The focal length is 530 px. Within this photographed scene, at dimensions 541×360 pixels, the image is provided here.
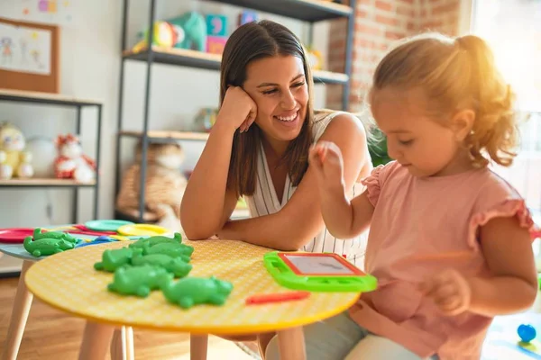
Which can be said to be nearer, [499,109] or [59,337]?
[499,109]

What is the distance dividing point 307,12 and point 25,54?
5.42 feet

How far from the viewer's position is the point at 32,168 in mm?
2514

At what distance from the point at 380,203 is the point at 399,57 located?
0.27 metres

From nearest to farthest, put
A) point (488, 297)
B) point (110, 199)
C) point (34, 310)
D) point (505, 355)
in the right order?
point (488, 297), point (505, 355), point (34, 310), point (110, 199)

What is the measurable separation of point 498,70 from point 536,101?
2.61 meters

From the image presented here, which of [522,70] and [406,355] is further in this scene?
[522,70]

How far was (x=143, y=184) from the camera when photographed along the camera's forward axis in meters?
2.62

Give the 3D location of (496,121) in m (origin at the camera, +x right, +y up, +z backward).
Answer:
(0.35, 0.09, -0.82)

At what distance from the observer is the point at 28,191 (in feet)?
8.89

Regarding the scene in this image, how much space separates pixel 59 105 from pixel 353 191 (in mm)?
1947

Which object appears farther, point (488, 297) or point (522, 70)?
point (522, 70)

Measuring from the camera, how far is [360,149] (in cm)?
122

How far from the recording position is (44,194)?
2.77m

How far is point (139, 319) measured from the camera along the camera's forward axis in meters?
0.59

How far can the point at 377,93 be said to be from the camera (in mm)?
853

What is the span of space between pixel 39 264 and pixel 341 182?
514 millimetres

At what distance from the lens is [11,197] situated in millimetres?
2666

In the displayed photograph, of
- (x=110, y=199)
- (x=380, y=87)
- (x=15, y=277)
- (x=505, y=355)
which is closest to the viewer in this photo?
(x=380, y=87)

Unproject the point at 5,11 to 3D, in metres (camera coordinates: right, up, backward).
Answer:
(-1.29, 0.82, -2.57)

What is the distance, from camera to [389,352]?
2.47 ft

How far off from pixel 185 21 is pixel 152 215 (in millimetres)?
1050

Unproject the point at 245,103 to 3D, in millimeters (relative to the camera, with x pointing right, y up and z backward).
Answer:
(-58, 180, -1230)
